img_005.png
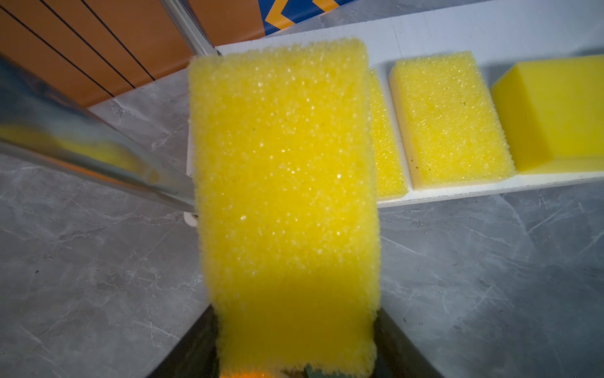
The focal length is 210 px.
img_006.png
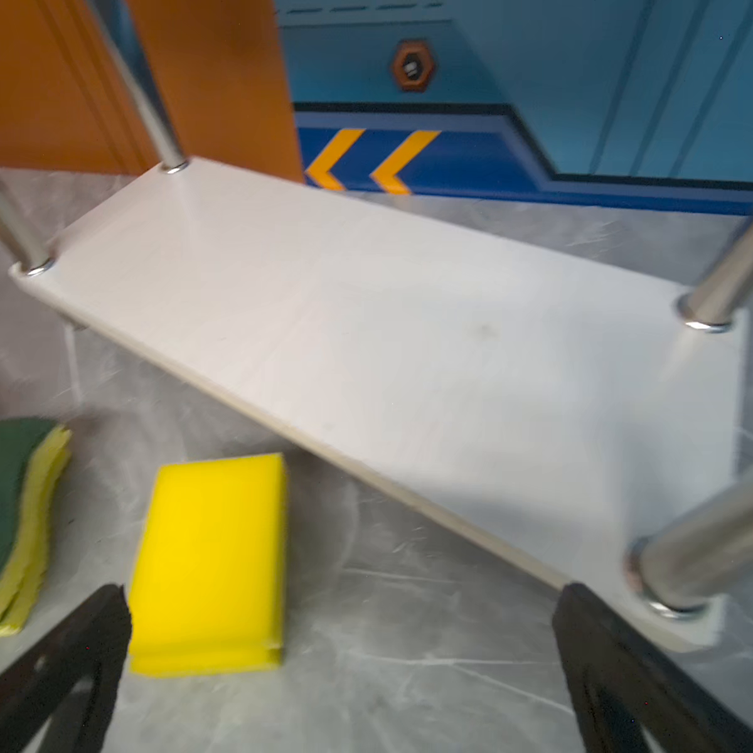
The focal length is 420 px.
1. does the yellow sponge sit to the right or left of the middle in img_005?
right
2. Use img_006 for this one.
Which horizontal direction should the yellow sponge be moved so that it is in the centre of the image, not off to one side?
right
